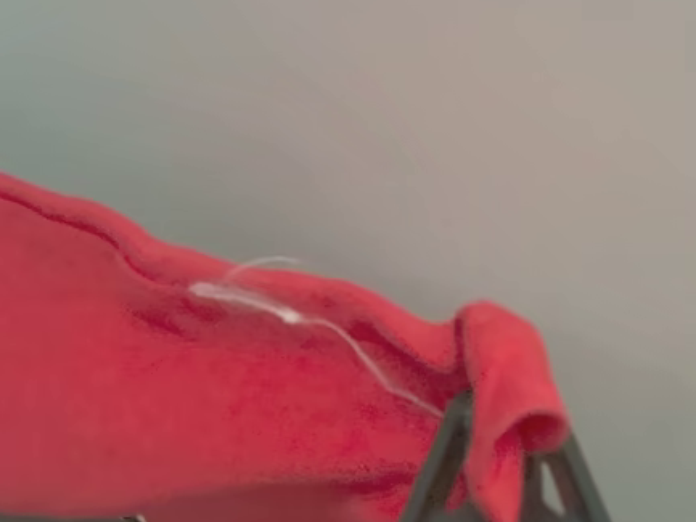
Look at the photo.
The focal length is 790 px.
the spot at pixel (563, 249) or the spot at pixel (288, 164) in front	spot at pixel (563, 249)
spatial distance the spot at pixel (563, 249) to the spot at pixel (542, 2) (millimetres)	119
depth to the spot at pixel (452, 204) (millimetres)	410
